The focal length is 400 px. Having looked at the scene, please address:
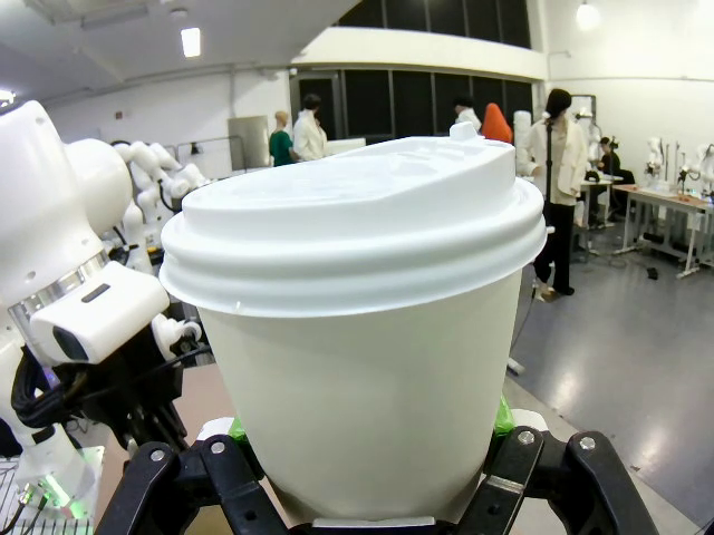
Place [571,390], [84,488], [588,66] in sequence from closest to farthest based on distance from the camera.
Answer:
[84,488]
[571,390]
[588,66]

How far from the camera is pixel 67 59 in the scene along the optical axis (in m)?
3.00

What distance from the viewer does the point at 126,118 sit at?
5.26 metres

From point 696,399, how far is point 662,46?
510.5cm

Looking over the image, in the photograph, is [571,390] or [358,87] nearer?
[571,390]

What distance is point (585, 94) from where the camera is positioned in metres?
5.64

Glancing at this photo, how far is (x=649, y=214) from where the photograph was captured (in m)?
4.52

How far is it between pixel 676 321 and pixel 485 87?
5298 mm

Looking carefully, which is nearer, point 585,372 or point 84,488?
point 84,488

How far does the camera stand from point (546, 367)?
2.31 m

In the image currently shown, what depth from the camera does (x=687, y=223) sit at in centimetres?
370.6

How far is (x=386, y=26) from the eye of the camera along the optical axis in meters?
5.62

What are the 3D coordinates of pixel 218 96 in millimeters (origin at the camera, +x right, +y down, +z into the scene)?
(-2143, -2815, 5613)

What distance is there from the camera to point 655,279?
341.4 centimetres

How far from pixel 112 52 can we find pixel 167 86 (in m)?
2.09

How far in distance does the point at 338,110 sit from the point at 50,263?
634.4 cm

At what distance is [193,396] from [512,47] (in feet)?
25.14

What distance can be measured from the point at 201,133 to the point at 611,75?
21.469 feet

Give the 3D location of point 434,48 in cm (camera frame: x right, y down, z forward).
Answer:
(127.9, -379.9, 590.2)

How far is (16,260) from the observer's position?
18.5cm

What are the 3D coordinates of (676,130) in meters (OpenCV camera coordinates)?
(4.404, -2.036, 4.096)

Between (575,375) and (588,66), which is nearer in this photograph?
(575,375)

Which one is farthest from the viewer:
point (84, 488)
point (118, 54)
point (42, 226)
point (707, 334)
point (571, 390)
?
point (118, 54)
